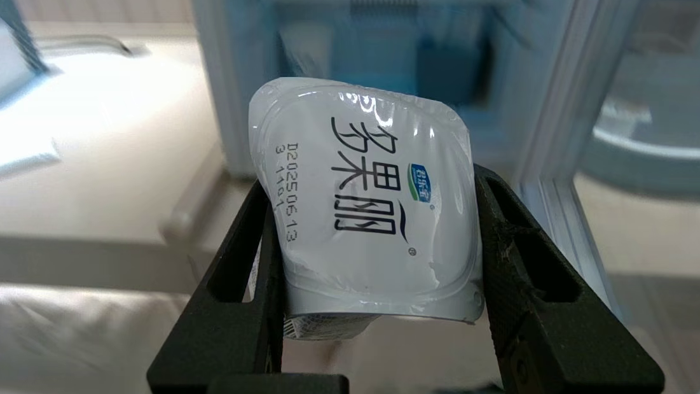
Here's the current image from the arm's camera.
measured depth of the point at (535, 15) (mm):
418
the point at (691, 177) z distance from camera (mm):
481
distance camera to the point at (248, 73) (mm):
457
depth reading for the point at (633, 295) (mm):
422
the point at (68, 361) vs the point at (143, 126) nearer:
point at (143, 126)
